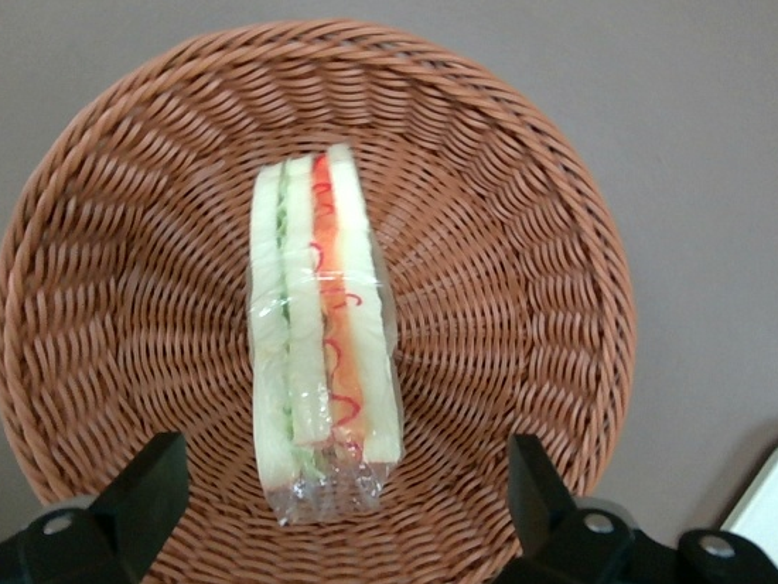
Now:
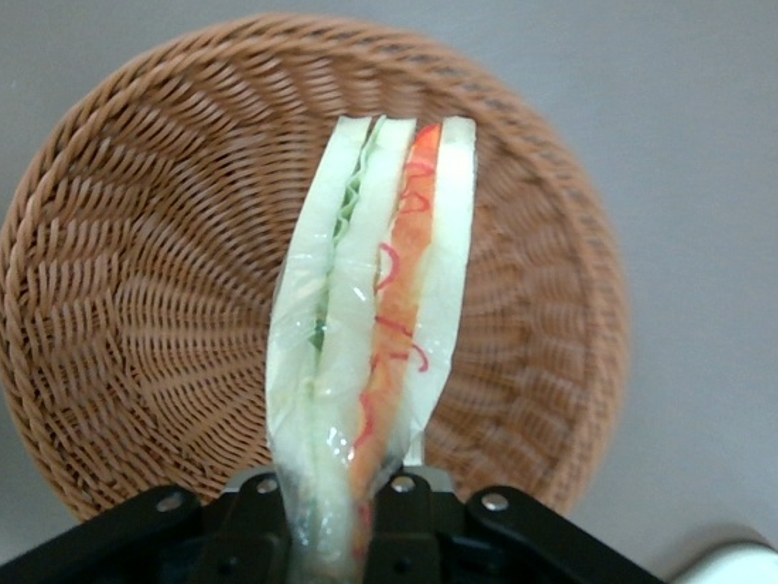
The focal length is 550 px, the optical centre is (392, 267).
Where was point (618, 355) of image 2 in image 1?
[620, 271]
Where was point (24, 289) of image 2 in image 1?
[25, 368]
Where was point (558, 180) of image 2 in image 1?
[513, 118]
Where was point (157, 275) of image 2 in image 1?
[154, 324]
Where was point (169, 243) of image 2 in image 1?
[158, 290]
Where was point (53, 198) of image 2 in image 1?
[32, 270]
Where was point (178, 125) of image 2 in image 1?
[139, 169]
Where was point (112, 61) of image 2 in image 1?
[60, 131]
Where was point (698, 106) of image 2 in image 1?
[624, 27]
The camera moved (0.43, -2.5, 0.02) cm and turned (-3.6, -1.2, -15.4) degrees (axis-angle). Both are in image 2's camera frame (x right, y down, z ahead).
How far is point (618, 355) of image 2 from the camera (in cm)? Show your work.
Match in image 1: (620, 271)
Lens distortion: small
With the camera's turn undone = (620, 271) rotated by (3.6, 1.2, 15.4) degrees = (628, 299)
Parallax in y = 299 − 355 = -56 px
Pixels from centre = 299 − 267 = 32 px
Depth = (focal length × move down − pixels from centre × move ahead) ÷ parallax = (550 × (-2.5) − 32 × 0.02) ÷ (-56) = (-1375 − 0.64) ÷ (-56) = -1375.64 ÷ (-56) = 24.6 cm
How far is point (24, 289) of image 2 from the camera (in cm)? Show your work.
Match in image 1: (25, 368)
Lens distortion: small
With the camera's turn undone = (25, 368) rotated by (3.6, 1.2, 15.4) degrees = (34, 235)
Parallax in y = 235 − 289 = -54 px
Pixels from centre = 235 − 267 = -32 px
Depth = (focal length × move down − pixels from centre × move ahead) ÷ parallax = (550 × (-2.5) − (-32) × 0.02) ÷ (-54) = (-1375 − (-0.64)) ÷ (-54) = -1374.36 ÷ (-54) = 25.5 cm
